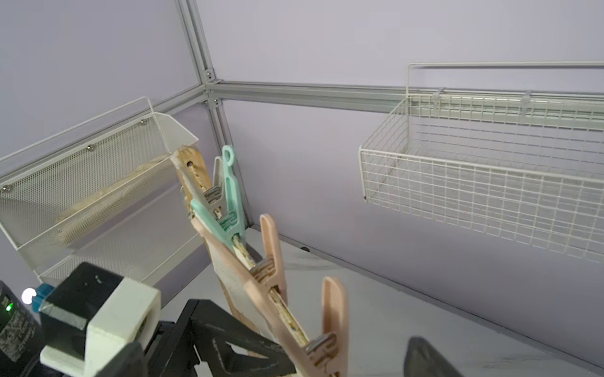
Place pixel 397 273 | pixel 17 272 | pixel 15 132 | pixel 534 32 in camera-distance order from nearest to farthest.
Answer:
1. pixel 534 32
2. pixel 15 132
3. pixel 17 272
4. pixel 397 273

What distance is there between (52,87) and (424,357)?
0.670 m

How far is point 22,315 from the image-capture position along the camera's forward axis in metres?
0.192

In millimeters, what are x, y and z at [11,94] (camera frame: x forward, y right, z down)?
(479, -472, -143)

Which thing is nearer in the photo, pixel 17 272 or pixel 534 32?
pixel 534 32

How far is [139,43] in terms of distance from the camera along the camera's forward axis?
62.5 cm

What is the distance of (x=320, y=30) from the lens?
0.543m

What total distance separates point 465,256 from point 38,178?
0.749 m

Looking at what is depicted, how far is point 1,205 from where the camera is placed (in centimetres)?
47.9

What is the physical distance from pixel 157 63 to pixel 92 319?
0.649 meters

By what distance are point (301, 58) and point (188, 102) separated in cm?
30.6

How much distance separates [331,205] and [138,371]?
0.659 metres

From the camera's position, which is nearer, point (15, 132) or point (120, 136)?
point (15, 132)

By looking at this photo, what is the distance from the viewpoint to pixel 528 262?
550 millimetres

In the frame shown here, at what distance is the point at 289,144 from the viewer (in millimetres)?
720

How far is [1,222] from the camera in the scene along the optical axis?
0.457 metres

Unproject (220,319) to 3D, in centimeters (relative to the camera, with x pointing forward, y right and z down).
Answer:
(22.9, -5.8, 8.6)

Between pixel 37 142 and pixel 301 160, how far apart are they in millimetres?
498

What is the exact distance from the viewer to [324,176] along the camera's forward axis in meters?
0.708

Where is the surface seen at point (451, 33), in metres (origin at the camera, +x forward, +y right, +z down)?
(0.439, 0.193, -0.191)

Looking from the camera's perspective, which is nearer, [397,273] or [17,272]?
[17,272]

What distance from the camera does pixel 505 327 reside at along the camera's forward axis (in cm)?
63.6

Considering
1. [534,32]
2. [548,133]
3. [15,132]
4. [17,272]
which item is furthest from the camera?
[17,272]
